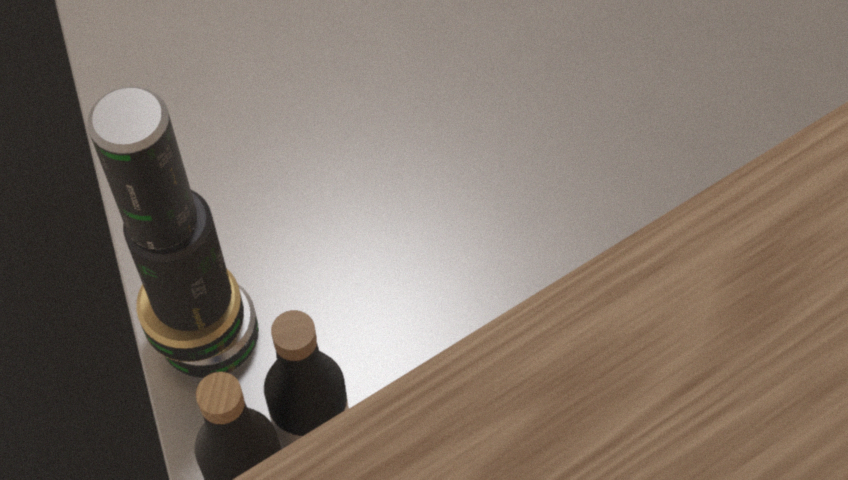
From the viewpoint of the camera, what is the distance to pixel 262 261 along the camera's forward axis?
3.988ft

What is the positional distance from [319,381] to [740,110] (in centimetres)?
54.1

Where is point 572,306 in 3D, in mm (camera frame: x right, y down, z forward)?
(71, 32, 654)

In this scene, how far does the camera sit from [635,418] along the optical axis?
0.625m

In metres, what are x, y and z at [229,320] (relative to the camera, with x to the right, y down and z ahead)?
(-0.157, 0.065, 1.110)

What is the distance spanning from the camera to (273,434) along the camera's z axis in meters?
0.978

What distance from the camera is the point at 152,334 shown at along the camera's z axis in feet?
3.624

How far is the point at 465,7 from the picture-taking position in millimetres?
1358

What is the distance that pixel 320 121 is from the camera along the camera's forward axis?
1.291 metres

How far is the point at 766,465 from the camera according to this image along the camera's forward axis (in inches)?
24.15

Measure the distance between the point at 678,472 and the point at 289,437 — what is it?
0.461 m

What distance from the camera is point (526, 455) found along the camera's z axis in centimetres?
61.7

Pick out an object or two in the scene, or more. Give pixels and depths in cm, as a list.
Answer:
- can (143,166): 90.4 cm

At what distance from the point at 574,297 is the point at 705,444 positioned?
93 millimetres

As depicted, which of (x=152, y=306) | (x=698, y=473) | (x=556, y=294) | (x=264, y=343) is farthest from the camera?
(x=264, y=343)

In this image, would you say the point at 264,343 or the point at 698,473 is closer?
the point at 698,473

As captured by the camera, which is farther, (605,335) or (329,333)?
(329,333)

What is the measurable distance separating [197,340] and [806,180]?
567 millimetres
